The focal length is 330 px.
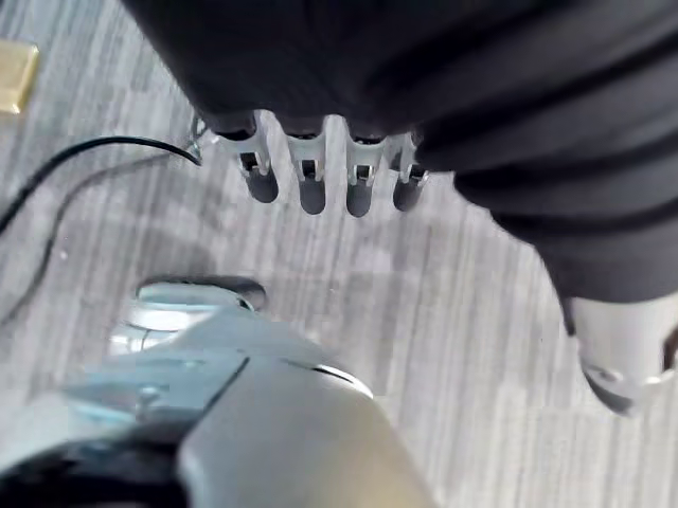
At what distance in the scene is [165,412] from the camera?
0.259 ft

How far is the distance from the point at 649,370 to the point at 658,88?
0.07 metres

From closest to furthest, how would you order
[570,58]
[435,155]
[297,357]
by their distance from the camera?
[570,58]
[435,155]
[297,357]

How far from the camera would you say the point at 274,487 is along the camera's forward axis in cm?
7.6

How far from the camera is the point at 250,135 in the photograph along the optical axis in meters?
0.13

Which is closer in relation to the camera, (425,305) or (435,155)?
(435,155)

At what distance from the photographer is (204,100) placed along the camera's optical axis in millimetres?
95

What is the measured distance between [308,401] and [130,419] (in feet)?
0.22

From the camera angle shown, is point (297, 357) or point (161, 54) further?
point (297, 357)

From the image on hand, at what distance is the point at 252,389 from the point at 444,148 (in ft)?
0.30

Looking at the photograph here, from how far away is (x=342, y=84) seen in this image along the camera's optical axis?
6.9 centimetres

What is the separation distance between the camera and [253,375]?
0.12 m

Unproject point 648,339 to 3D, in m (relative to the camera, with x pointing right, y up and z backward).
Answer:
(0.073, -0.016, -0.078)

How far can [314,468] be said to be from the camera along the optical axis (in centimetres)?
9.3

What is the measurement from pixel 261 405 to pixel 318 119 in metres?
0.10

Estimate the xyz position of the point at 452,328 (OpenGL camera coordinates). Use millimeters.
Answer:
(194, -102, -600)

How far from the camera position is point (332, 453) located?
108mm

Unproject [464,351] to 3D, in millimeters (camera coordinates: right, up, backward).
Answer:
(217, -145, -603)

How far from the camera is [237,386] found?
0.11m

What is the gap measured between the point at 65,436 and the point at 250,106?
96 mm

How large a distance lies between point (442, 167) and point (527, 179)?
0.055 feet

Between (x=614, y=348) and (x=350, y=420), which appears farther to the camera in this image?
(x=350, y=420)

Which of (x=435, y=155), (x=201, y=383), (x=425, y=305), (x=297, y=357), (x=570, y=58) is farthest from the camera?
(x=425, y=305)
